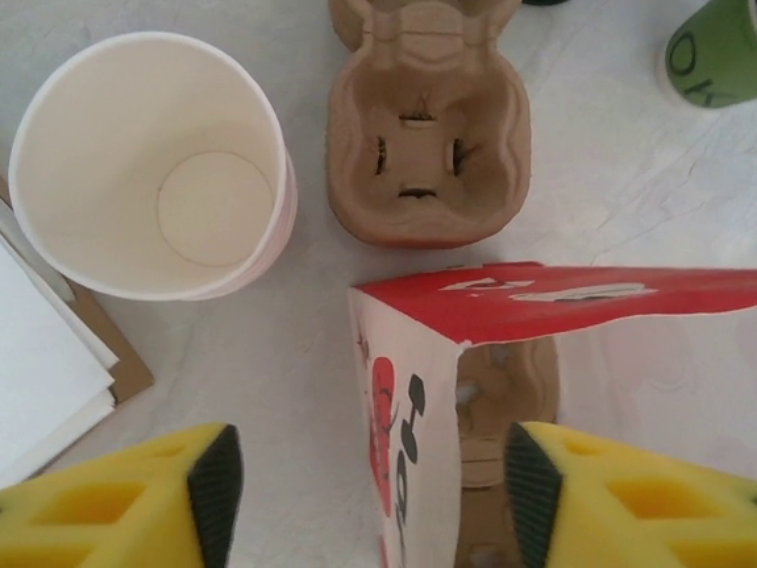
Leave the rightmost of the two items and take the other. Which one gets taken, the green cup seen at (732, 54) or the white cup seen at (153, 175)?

The white cup.

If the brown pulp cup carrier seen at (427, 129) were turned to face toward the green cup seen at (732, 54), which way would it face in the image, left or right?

Right.

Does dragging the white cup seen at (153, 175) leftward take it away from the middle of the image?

Yes.

